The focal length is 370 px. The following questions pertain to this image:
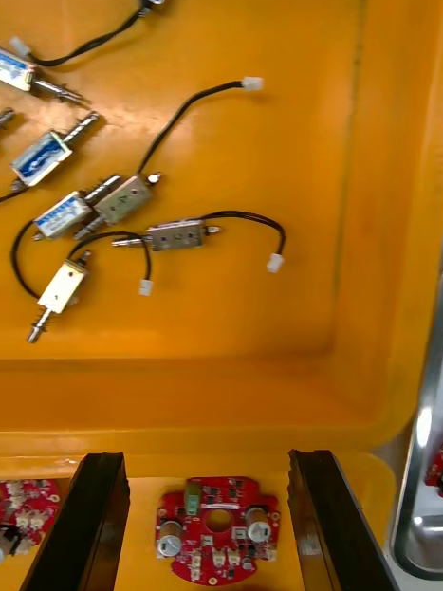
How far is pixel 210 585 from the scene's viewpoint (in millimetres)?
283

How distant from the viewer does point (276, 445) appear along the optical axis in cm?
18.8

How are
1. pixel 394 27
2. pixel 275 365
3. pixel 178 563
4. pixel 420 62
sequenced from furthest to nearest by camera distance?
pixel 178 563
pixel 275 365
pixel 394 27
pixel 420 62

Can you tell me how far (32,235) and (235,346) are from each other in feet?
0.46

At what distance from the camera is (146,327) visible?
234mm

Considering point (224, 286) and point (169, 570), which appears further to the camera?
point (169, 570)

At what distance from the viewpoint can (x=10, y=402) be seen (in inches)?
7.81

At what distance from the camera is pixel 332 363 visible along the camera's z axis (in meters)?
0.24

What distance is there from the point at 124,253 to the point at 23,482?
0.565 feet

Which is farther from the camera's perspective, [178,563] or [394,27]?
[178,563]

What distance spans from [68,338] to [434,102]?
0.737 ft

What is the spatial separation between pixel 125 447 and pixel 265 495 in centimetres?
14.4

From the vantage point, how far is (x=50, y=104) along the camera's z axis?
0.19 meters

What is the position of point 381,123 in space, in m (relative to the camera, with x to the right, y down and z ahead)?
(0.078, -0.084, 0.180)

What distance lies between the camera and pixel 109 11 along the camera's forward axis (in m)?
0.18

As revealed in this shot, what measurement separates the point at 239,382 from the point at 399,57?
180 millimetres

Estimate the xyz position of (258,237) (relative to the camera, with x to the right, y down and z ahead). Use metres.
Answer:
(0.022, -0.034, 0.221)

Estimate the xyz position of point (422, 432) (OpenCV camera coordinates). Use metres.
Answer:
(0.133, 0.091, 0.250)

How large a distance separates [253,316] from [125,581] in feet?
0.80

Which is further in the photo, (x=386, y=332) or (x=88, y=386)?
(x=88, y=386)

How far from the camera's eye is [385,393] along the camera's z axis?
0.18 m

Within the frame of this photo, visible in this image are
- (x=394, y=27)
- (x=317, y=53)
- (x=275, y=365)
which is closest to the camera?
(x=394, y=27)

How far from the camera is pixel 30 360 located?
0.769ft
